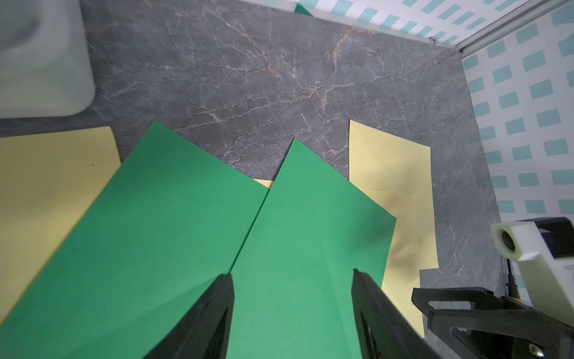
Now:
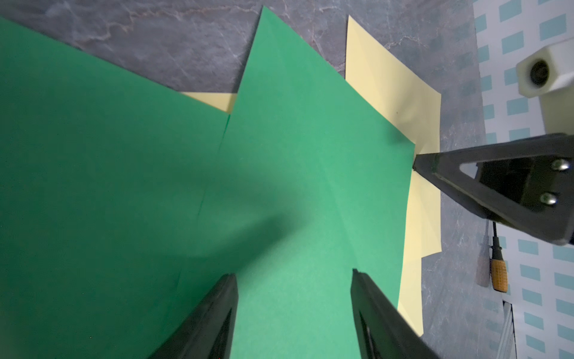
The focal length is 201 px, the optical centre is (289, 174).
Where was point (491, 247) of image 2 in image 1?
[506, 284]
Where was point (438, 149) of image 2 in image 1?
[427, 194]
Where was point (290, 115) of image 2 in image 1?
[310, 181]
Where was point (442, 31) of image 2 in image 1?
[429, 105]
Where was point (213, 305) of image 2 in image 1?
on the gripper
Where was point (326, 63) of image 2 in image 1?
[331, 150]
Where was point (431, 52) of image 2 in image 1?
[417, 123]
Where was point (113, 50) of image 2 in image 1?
[240, 164]
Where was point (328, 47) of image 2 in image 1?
[332, 140]
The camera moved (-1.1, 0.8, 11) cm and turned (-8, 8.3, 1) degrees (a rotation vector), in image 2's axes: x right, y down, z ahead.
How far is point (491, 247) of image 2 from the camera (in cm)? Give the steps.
In image 1: (506, 284)
Lens distortion: small, but non-square pixels can throw off triangulation
Depth ≈ 40.6 cm
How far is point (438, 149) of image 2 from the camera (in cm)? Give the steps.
In image 1: (427, 194)
Lens distortion: small
With the camera's turn undone = (427, 194) rotated by (8, -8.3, -1) degrees = (387, 163)
Shift in x = 387 − 438 = -51 px
Pixels from centre = 387 − 289 = 98 px
Depth = (focal length × move right − pixels from centre × move ahead) / shift = (201 × (-1.1) − 98 × 11) / (-51) = (-221.1 − 1078) / (-51) = -1299.1 / (-51) = 25.5 cm
